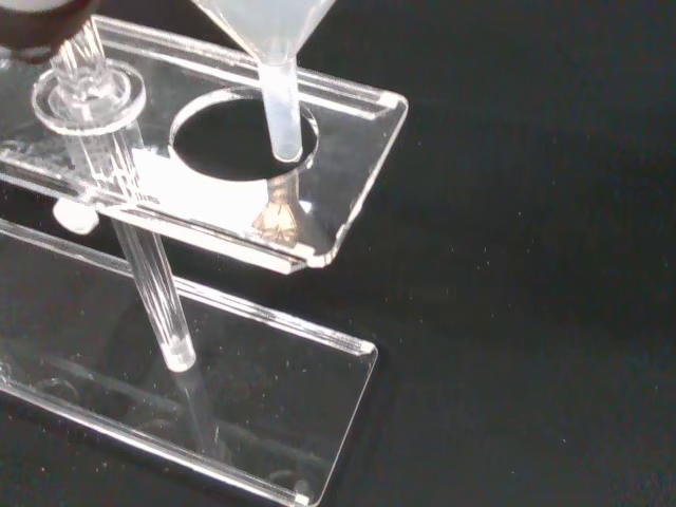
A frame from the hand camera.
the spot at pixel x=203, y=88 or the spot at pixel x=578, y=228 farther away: the spot at pixel x=578, y=228
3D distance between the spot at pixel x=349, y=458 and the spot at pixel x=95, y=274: 19 cm
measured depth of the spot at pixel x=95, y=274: 39 cm
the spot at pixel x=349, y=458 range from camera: 33 cm
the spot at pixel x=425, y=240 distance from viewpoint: 42 cm
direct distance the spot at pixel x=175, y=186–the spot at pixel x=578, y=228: 31 cm
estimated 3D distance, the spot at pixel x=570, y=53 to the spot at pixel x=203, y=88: 43 cm
